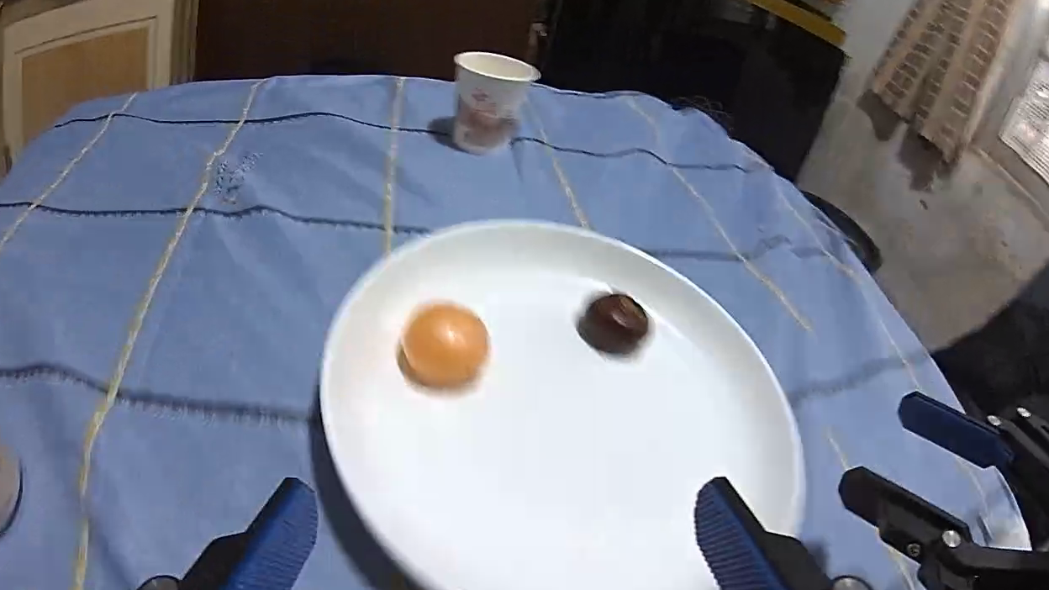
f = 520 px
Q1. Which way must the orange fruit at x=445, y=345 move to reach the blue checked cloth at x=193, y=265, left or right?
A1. left

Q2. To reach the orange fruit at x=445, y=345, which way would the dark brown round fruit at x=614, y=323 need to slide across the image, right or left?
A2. left

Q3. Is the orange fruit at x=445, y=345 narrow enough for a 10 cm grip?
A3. Yes

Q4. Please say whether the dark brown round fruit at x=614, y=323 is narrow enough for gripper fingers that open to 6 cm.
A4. Yes

